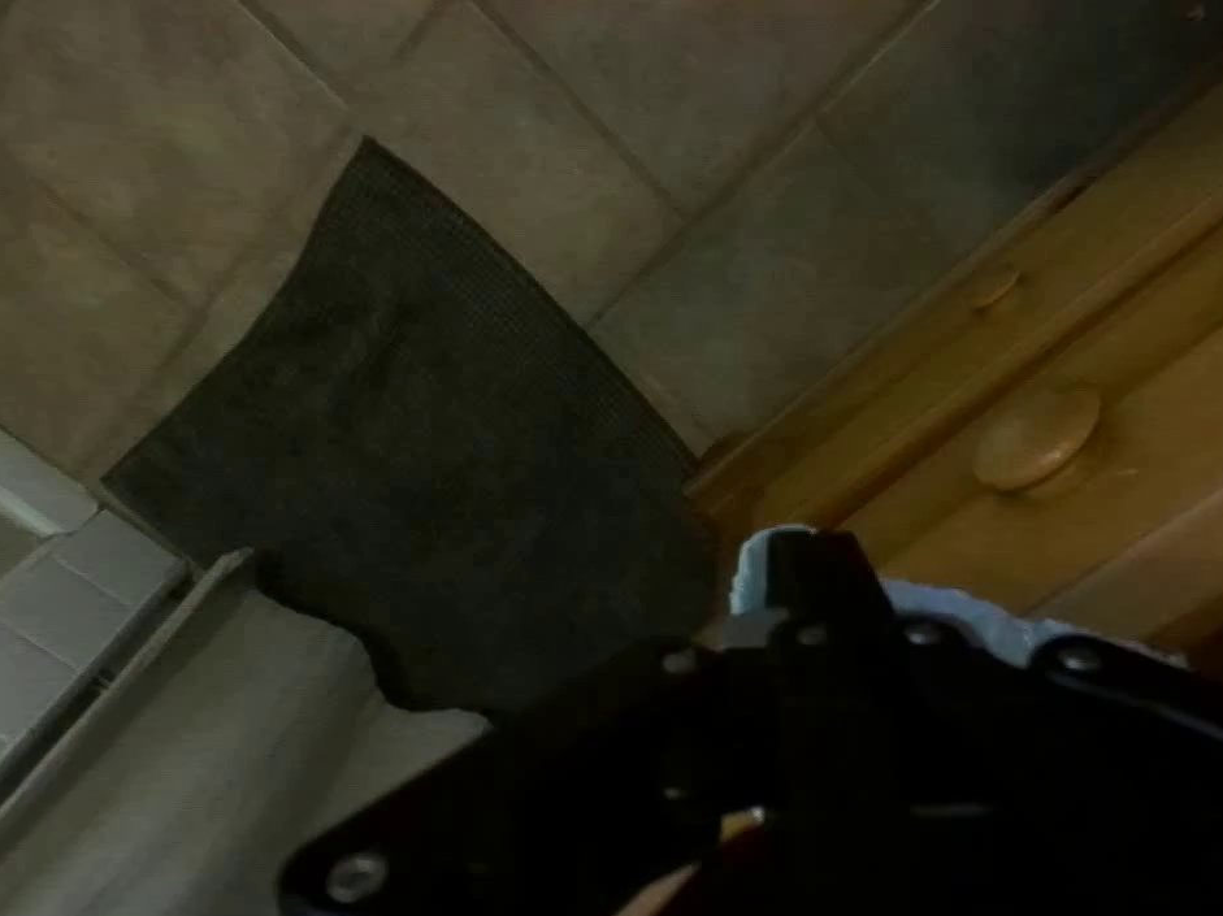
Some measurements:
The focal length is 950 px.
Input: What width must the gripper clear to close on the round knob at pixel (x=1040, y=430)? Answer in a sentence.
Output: From the image, the width of the round knob at pixel (x=1040, y=430) is estimated at 4 cm.
